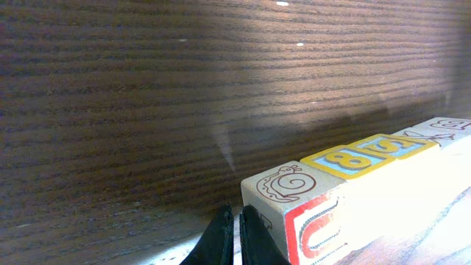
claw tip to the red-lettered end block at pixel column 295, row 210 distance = 2.9 centimeters
